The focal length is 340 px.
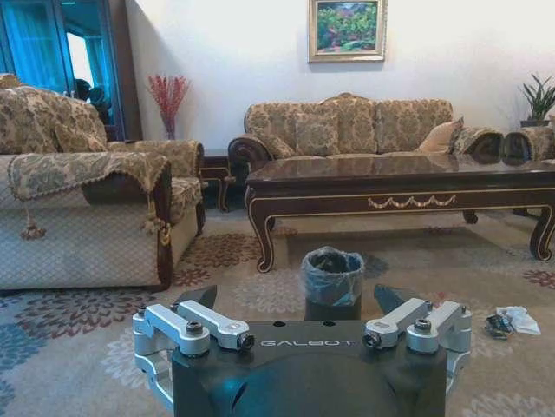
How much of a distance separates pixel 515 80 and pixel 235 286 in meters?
3.794

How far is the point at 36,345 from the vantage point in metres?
1.288

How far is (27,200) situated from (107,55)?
2.307 meters

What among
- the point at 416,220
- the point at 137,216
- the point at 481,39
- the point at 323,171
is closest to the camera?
the point at 137,216

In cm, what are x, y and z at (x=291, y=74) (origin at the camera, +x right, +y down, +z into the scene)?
(13.3, -145.5, 357.9)

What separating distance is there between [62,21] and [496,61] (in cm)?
427.9

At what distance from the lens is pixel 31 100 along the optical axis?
1.678 metres

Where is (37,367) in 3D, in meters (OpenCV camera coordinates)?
(-0.829, 0.531, 1.165)

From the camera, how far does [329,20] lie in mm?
3449

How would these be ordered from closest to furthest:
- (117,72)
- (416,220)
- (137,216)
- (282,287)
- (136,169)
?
(136,169) < (137,216) < (282,287) < (416,220) < (117,72)

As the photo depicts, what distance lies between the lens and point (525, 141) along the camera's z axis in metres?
2.601

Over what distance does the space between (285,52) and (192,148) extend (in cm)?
183.8

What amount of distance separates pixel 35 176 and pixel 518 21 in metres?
4.428

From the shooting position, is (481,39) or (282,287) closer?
(282,287)

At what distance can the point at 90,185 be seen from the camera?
53.61 inches

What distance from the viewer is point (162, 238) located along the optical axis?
1624 mm

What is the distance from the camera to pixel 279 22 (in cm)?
344.9

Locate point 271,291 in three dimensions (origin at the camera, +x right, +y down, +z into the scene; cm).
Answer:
(-3.5, 37.9, 165.9)

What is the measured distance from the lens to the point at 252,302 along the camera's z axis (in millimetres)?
1554

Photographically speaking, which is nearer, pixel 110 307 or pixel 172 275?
pixel 110 307

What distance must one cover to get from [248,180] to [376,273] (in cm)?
83.5

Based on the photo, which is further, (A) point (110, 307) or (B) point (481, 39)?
(B) point (481, 39)

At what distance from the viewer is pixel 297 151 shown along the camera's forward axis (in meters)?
3.325
